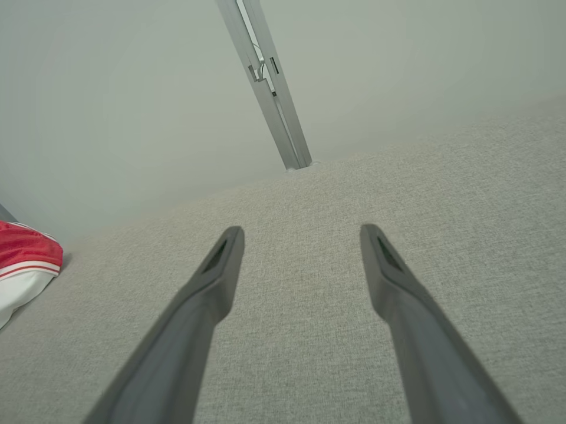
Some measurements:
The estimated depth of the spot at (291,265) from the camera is 26.9 centimeters.
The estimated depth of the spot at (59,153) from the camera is 83.6 centimeters.
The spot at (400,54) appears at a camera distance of 59.0 centimeters.
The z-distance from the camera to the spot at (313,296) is 23.3 centimeters.
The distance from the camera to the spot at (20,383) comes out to 28.4 centimeters.
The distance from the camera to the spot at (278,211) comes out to 35.8 centimeters.
